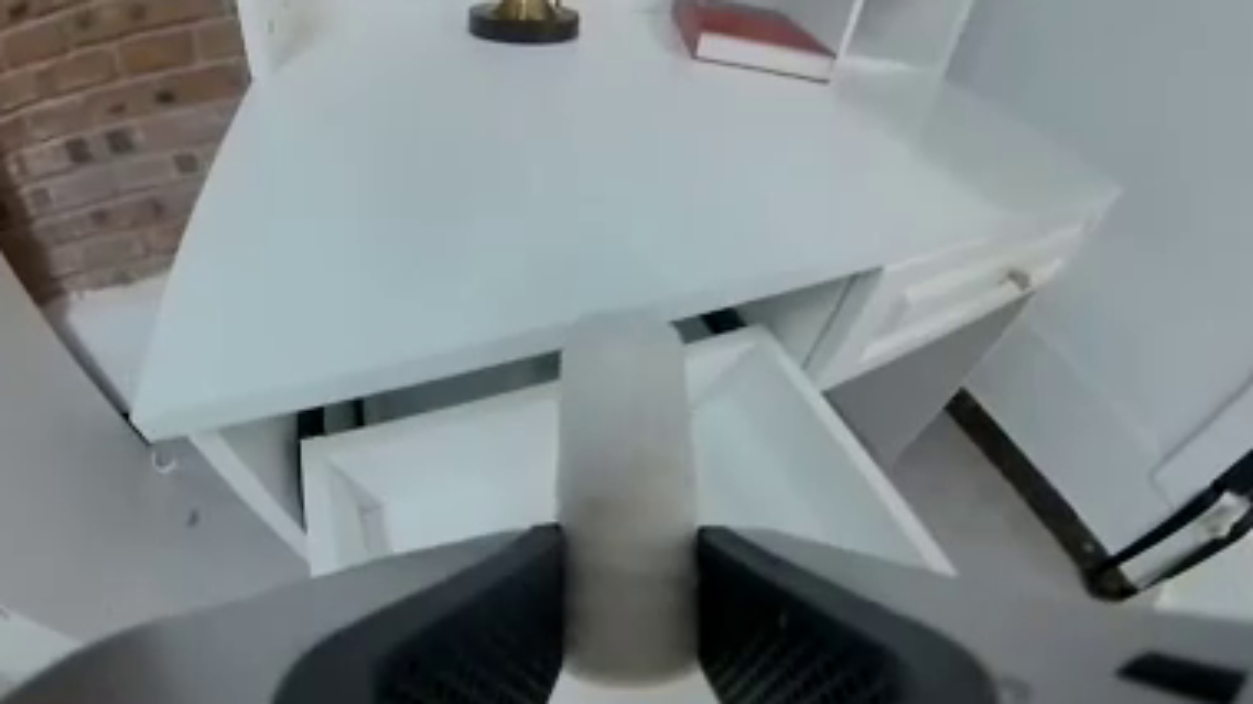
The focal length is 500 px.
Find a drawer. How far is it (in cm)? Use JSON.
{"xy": [811, 464], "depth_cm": 35.3}
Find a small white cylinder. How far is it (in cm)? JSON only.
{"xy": [633, 484], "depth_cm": 11.0}
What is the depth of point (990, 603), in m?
0.062
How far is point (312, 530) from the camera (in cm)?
23.1
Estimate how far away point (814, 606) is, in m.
0.072
